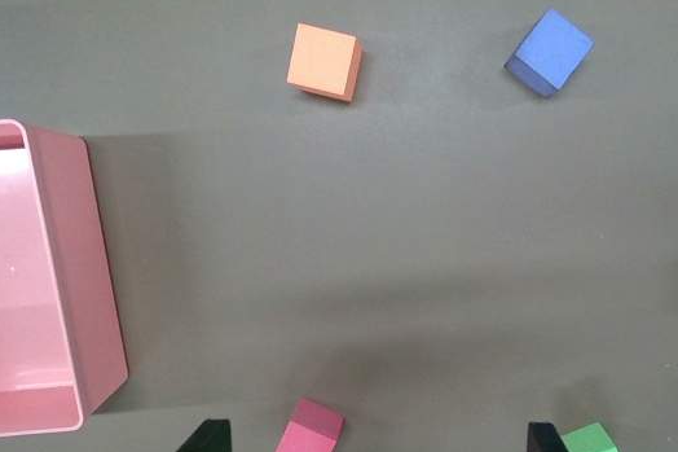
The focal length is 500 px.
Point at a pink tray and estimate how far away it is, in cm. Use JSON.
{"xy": [60, 386], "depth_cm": 61.7}
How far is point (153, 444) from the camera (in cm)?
63.6
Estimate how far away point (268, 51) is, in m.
0.563
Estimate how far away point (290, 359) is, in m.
0.618
